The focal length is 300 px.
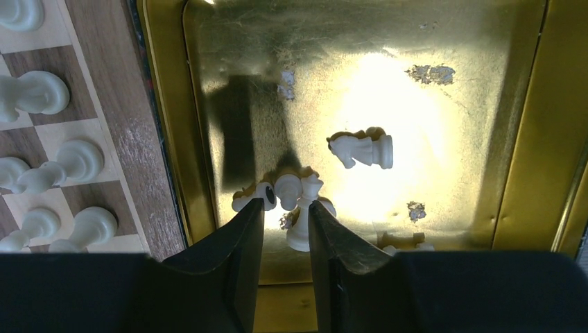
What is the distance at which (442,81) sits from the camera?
0.15 metres

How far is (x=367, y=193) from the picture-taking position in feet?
0.56

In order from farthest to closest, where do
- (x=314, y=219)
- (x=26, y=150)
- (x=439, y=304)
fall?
(x=26, y=150)
(x=314, y=219)
(x=439, y=304)

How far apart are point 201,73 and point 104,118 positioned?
4.8 cm

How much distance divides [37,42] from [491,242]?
25.7cm

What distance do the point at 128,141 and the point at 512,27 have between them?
0.19 meters

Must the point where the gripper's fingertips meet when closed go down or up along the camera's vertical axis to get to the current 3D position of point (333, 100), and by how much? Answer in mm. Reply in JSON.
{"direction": "up", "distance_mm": 54}

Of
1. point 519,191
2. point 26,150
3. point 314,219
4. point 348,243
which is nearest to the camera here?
point 348,243

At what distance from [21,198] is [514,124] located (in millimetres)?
255

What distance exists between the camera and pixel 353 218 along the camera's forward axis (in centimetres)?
17.7

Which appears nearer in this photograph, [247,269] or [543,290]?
[543,290]

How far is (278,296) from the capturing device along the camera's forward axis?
7.20 inches

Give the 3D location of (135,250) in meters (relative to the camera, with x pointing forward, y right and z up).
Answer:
(0.159, -0.082, -0.043)

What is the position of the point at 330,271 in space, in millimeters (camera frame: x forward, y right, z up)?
(67, 9, -23)

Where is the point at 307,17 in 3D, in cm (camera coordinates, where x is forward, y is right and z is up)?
(13.9, 0.8, 7.1)

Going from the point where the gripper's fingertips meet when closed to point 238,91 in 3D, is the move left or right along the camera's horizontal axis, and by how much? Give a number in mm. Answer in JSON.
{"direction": "left", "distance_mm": 23}

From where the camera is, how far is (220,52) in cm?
14.3

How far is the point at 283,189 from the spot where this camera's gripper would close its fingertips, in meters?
0.01

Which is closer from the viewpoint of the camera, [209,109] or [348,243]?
[348,243]

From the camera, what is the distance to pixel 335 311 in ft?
0.21

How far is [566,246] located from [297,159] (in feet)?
0.41

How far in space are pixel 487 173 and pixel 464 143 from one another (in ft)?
0.08

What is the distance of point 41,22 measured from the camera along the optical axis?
11.9 centimetres

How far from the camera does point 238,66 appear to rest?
0.15m

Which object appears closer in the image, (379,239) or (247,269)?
(247,269)

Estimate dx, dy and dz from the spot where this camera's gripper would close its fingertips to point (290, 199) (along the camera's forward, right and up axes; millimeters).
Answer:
(11, 3, 2)

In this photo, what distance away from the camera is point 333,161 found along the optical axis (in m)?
0.16
